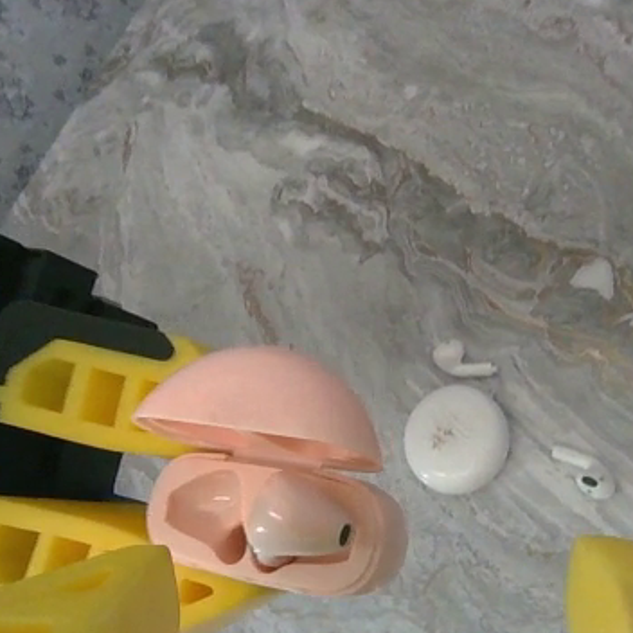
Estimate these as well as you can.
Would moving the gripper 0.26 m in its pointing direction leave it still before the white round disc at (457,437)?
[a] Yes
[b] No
[b] No
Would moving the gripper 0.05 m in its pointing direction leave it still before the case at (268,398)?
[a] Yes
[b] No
[b] No
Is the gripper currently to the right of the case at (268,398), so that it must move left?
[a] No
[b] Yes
[b] Yes
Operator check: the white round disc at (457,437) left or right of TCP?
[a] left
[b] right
[b] right
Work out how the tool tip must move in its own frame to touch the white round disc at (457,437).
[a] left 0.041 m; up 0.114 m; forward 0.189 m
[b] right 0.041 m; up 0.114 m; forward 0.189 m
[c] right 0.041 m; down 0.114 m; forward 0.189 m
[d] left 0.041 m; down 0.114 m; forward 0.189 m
[c] right 0.041 m; down 0.114 m; forward 0.189 m
